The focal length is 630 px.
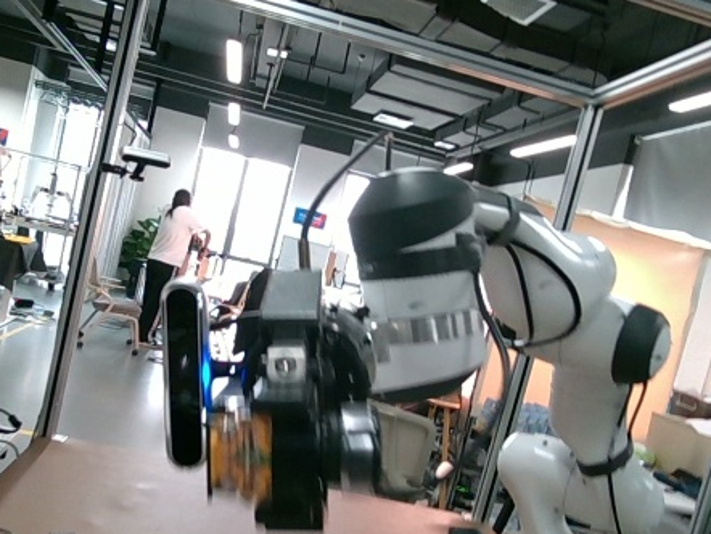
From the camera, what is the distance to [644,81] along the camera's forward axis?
1.477m

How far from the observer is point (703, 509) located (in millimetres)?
1864

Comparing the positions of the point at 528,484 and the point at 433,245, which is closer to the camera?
the point at 433,245

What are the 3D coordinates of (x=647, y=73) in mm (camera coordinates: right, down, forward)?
(646, -429, 1463)

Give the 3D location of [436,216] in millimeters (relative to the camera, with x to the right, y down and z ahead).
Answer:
(55, -34, 438)

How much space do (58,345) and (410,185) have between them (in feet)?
4.380

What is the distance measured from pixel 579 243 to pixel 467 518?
3.964 ft

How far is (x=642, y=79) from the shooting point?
1.484m

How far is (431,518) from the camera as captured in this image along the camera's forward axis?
162.7 cm

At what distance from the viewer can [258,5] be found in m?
1.555

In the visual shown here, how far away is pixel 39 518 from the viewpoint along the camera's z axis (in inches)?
43.52

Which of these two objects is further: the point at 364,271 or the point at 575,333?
the point at 575,333

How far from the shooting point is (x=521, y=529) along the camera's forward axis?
1.026 metres

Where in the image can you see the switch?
(237, 452)

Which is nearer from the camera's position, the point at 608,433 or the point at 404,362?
the point at 404,362

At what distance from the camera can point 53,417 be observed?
1.501 m

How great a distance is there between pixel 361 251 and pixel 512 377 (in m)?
1.338

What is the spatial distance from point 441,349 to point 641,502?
65.9 cm
